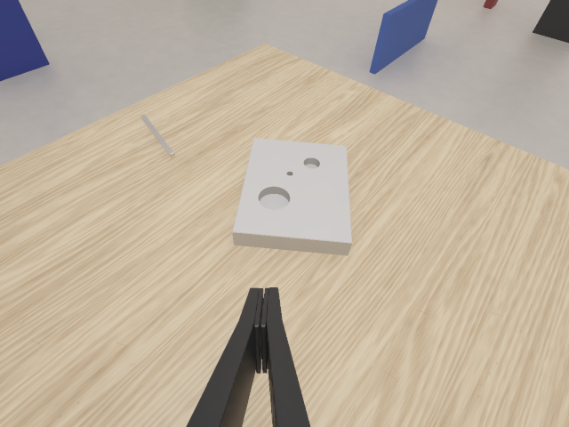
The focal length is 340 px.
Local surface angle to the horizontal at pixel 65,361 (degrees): 0
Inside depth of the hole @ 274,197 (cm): 0.9
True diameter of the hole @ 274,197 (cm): 2.6
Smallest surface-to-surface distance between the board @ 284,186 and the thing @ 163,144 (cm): 7.4
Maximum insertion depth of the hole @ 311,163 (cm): 0.8
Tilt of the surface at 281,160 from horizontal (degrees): 0
